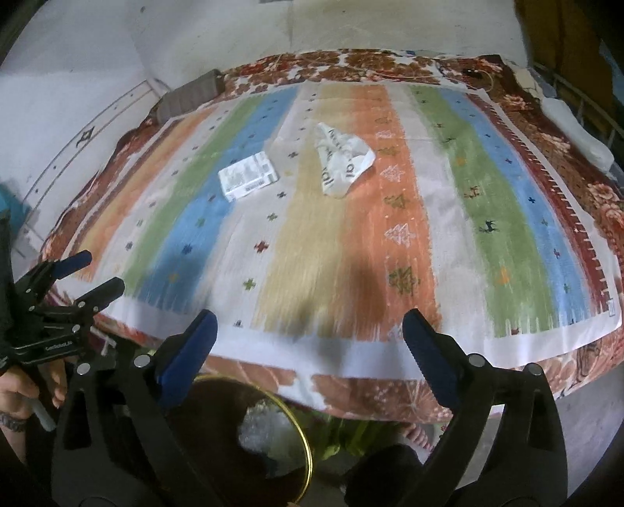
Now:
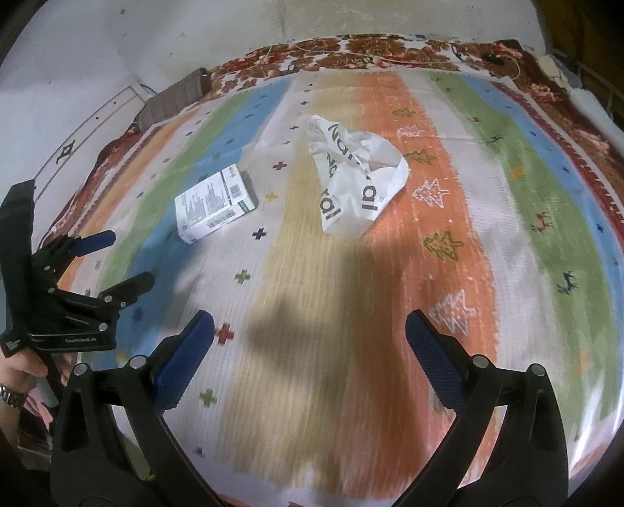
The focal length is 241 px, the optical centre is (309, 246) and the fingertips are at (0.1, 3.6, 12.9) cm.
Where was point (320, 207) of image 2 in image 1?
[321, 178]
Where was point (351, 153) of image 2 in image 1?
[341, 146]
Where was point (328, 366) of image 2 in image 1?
[326, 261]
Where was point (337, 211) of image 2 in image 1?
[332, 180]
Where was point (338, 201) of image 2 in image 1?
[332, 174]
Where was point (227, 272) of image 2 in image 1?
[261, 216]
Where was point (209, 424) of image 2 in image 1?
[248, 301]
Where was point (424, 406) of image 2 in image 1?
[383, 280]
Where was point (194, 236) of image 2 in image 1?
[235, 196]
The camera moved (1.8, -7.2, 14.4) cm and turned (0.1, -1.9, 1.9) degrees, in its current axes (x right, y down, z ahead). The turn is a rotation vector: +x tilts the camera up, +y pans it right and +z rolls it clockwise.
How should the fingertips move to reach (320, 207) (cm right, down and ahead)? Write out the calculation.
Match in image 1: (321, 178)
Lens distortion: too large to triangulate
Estimated depth ≈ 22.7 cm
Right of the camera = (x - centre x) * depth / focal length = (320 - 309) * 22.7 / 241 = 1.0 cm
Down from the camera = (y - centre y) * depth / focal length = (207 - 246) * 22.7 / 241 = -3.7 cm
Offset = (right, down, depth) - fingertips = (1.0, -3.7, 22.7) - (0.1, 3.6, 12.9) = (0.9, -7.3, 9.8) cm
If I closed now, would that point be between the fingertips? no
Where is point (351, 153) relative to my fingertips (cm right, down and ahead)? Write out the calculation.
Match in image 1: (341, 146)
Lens distortion: small
Corrected for the turn = (341, 146) rotated by (-0.1, 1.9, -1.9) degrees = (346, 145)
Disparity in y = 145 - 153 = -8 px, too small to triangulate
Estimated depth ≈ 18.4 cm
Right of the camera ≈ 3.4 cm
Down from the camera ≈ -7.6 cm
Offset = (right, down, depth) - fingertips = (3.4, -7.6, 18.4) - (0.1, 3.6, 12.9) = (3.3, -11.2, 5.5) cm
If I closed now, would that point be between the fingertips? no
